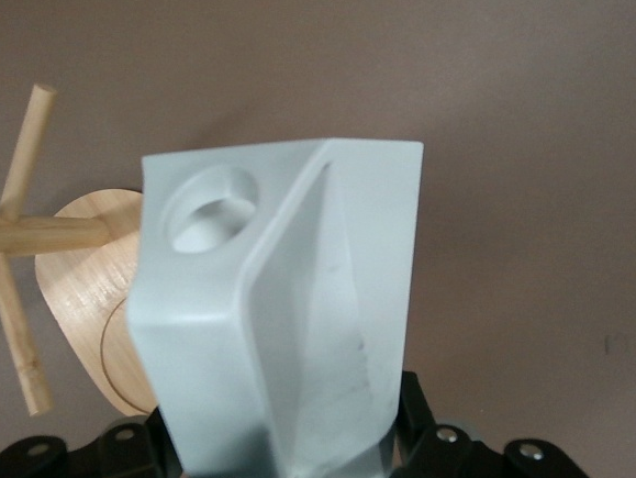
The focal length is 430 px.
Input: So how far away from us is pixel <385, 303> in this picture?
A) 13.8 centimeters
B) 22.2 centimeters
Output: A
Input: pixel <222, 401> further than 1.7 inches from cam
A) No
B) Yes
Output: B
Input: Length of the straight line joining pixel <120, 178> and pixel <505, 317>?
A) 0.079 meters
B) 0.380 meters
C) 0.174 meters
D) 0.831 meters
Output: B
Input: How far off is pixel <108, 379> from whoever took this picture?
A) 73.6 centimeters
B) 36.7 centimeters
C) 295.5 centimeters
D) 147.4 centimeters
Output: B
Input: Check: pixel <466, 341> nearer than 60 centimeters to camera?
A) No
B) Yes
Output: B
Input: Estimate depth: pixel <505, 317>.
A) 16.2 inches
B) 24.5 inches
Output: A
